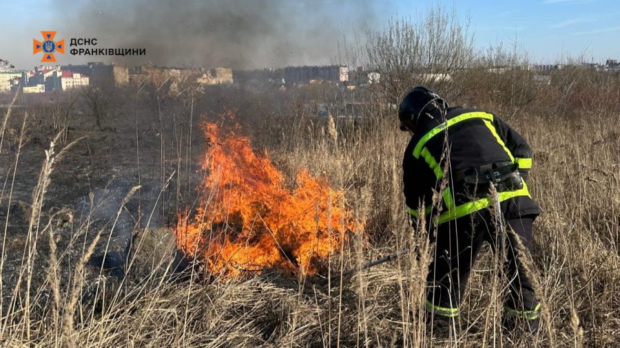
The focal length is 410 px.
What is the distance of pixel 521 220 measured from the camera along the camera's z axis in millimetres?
2672

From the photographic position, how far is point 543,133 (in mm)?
9484

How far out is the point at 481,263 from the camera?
3855 millimetres

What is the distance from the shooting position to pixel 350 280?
326cm

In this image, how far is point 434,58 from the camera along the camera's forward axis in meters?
10.5

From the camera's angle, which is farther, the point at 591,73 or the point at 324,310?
the point at 591,73

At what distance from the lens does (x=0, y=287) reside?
199 cm

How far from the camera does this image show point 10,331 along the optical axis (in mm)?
2211

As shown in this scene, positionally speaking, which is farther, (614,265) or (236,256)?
(236,256)

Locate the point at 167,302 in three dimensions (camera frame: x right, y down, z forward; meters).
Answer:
(-1.04, 0.95, 3.01)

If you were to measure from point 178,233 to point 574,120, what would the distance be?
10923 millimetres

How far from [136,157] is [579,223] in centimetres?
1066

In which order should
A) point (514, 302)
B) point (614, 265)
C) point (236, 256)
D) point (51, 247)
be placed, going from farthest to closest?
point (236, 256) > point (614, 265) > point (514, 302) > point (51, 247)

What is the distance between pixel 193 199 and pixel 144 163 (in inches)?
175

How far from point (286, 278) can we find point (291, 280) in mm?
58

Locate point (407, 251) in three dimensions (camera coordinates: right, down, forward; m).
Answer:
(0.59, 0.47, 2.47)

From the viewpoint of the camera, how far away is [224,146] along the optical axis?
5.20m

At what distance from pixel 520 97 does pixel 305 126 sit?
899 centimetres

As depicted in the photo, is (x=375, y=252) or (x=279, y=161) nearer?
(x=375, y=252)

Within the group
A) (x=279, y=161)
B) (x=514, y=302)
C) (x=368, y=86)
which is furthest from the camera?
(x=368, y=86)

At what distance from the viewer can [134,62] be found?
7250 millimetres

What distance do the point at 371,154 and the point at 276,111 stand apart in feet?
8.40

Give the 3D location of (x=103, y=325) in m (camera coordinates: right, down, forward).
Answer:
(-1.29, 0.95, 2.57)
